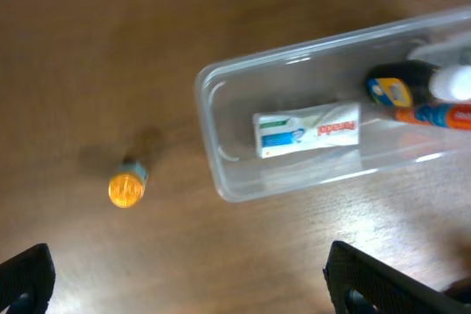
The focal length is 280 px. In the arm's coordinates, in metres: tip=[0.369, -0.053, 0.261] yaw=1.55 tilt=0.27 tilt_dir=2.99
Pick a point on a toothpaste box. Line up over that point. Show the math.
Toothpaste box: at (318, 126)
Where the gripper would land: (185, 143)
Gap right in the picture ~ 0.154 m
Gap up in the picture ~ 0.025 m
Picture right, in the arm's axes = (cos(yaw), sin(yaw)) = (cos(1.55), sin(1.55)) = (0.021, 1.000)
Picture up, in the arm's axes = (-sin(yaw), cos(yaw)) = (-1.000, 0.021)
Move = gap right * picture right + gap up * picture up = 0.154 * (0.021, 1.000) + 0.025 * (-1.000, 0.021) = (-0.022, 0.155) m
Target = tip + move = (0.369, -0.053) + (-0.022, 0.155) = (0.347, 0.102) m
Length of the move = sqrt((-0.022)**2 + 0.155**2) = 0.157 m
Lined up to begin with (within 0.02 m)? 0.157 >= 0.02, so no
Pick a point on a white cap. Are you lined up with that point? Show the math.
White cap: at (450, 81)
Where the gripper would land: (185, 143)
Gap right in the picture ~ 0.234 m
Gap up in the picture ~ 0.072 m
Picture right, in the arm's axes = (cos(yaw), sin(yaw)) = (cos(1.55), sin(1.55)) = (0.021, 1.000)
Picture up, in the arm's axes = (-sin(yaw), cos(yaw)) = (-1.000, 0.021)
Move = gap right * picture right + gap up * picture up = 0.234 * (0.021, 1.000) + 0.072 * (-1.000, 0.021) = (-0.067, 0.236) m
Target = tip + move = (0.369, -0.053) + (-0.067, 0.236) = (0.302, 0.183) m
Length of the move = sqrt((-0.067)**2 + 0.236**2) = 0.245 m
Lined up (within 0.02 m)? 0.245 >= 0.02, so no
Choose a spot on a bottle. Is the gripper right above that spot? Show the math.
Bottle: at (407, 83)
Where the gripper would land: (185, 143)
Gap right in the picture ~ 0.229 m
Gap up in the picture ~ 0.073 m
Picture right, in the arm's axes = (cos(yaw), sin(yaw)) = (cos(1.55), sin(1.55)) = (0.021, 1.000)
Picture up, in the arm's axes = (-sin(yaw), cos(yaw)) = (-1.000, 0.021)
Move = gap right * picture right + gap up * picture up = 0.229 * (0.021, 1.000) + 0.073 * (-1.000, 0.021) = (-0.068, 0.231) m
Target = tip + move = (0.369, -0.053) + (-0.068, 0.231) = (0.301, 0.178) m
Length of the move = sqrt((-0.068)**2 + 0.231**2) = 0.241 m
Lined up (within 0.02 m)? 0.241 >= 0.02, so no
